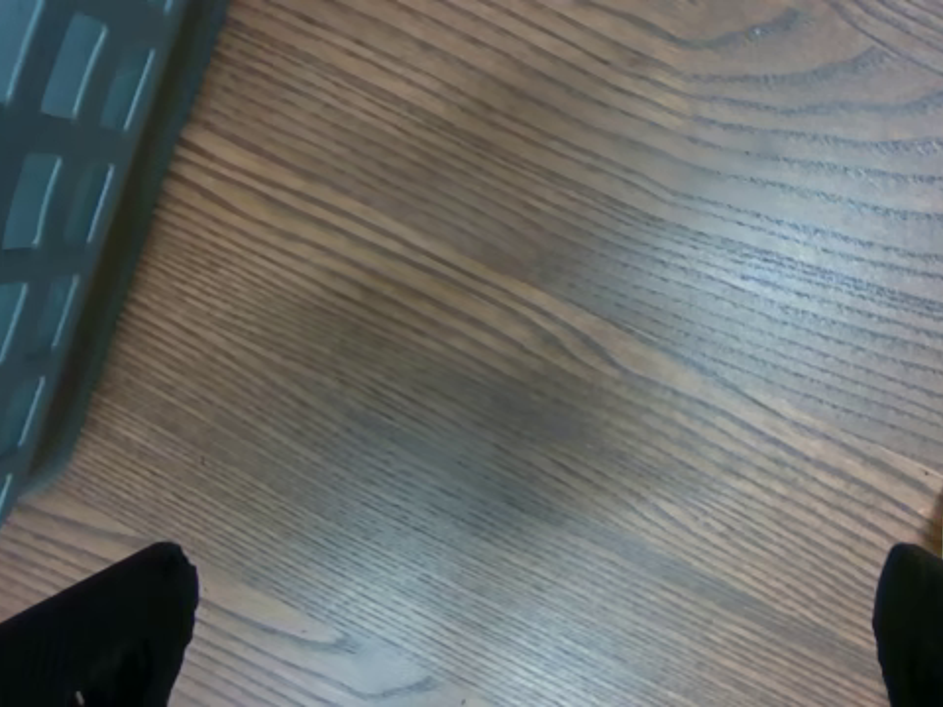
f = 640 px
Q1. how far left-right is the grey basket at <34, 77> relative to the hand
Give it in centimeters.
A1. Left 11.6 cm

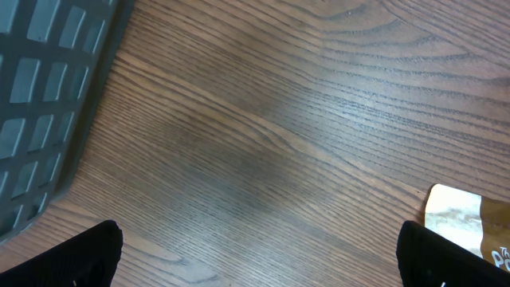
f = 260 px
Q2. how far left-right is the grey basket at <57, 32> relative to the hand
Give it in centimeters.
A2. Left 11.6 cm

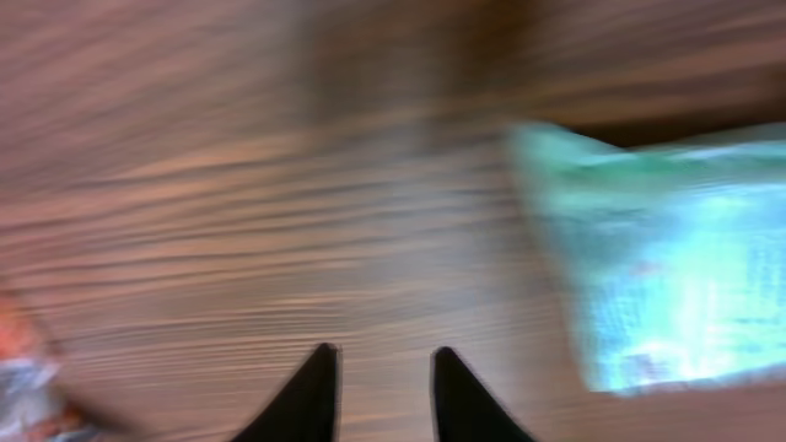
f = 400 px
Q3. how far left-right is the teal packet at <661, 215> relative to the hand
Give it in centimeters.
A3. Right 8.1 cm

